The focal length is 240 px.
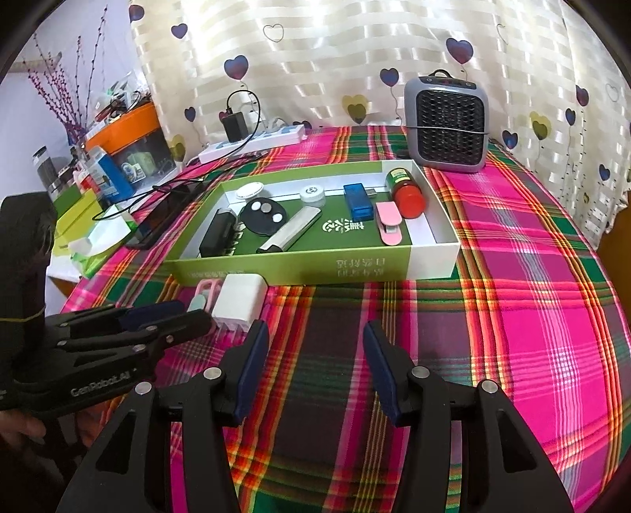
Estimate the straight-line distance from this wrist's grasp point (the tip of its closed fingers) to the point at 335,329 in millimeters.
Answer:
33

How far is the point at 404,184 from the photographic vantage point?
0.697 feet

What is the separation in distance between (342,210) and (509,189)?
0.792 ft

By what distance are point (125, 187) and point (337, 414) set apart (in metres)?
0.707

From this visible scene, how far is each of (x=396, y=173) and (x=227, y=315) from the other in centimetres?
20.8

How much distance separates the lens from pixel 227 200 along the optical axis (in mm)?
302

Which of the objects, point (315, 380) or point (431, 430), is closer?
point (431, 430)

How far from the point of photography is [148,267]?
250 mm

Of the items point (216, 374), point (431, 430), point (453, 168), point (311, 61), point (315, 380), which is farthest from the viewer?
point (311, 61)

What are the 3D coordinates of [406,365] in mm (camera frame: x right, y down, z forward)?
(35, 38, 81)

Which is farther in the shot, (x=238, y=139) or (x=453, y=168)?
(x=238, y=139)

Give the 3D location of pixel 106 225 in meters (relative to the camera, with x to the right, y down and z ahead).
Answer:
(-0.352, -0.067, 0.296)

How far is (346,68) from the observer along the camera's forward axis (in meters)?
0.397

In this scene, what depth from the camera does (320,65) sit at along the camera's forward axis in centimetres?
40.2

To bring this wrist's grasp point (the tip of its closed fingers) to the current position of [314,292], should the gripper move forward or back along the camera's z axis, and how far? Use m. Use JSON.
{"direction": "forward", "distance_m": 0.053}

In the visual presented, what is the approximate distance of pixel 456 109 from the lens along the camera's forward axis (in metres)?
0.218

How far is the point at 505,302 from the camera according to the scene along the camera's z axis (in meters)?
0.140

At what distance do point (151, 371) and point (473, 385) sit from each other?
0.176 metres

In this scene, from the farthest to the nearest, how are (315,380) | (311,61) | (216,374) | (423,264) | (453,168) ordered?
(311,61) → (453,168) → (423,264) → (315,380) → (216,374)

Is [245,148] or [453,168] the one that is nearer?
[453,168]

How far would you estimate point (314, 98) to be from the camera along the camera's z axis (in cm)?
46.7

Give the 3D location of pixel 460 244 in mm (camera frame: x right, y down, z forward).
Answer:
(99, -14, 143)

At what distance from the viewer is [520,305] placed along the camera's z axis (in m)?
0.134

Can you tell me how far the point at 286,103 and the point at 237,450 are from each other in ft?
2.034

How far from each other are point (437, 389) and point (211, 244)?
0.657 feet

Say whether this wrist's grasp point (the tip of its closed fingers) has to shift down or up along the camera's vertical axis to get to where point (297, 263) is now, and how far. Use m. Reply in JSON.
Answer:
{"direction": "up", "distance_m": 0.037}

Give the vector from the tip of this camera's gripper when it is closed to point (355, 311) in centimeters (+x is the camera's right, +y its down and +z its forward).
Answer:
(2.8, -0.4, 3.6)
